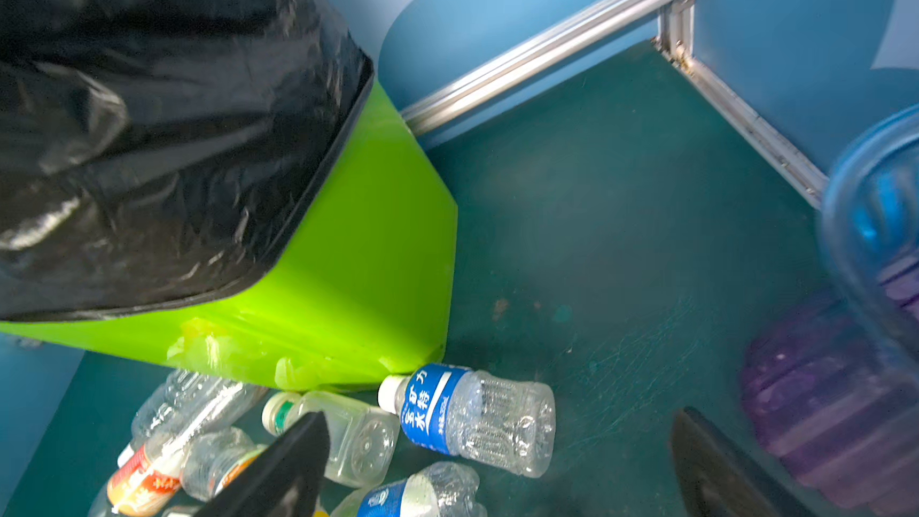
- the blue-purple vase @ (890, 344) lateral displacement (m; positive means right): 0.102
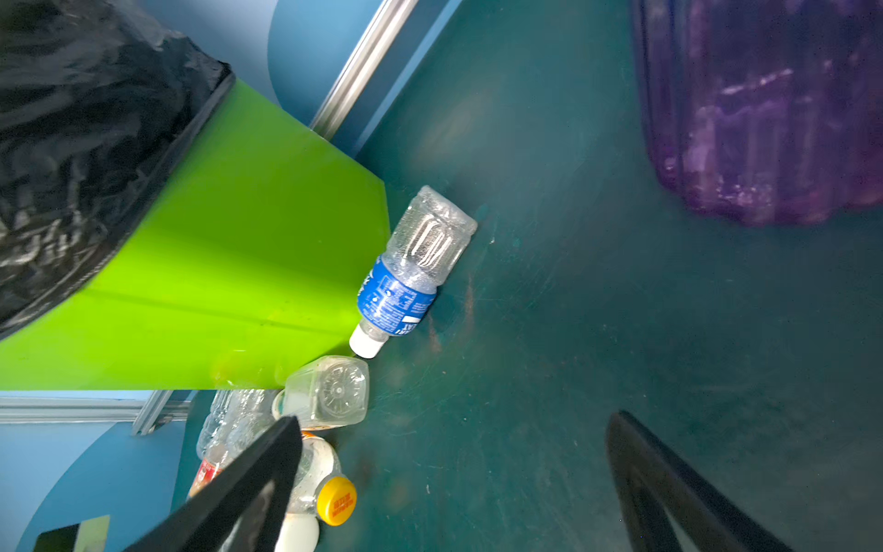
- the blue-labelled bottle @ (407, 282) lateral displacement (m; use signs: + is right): -0.029
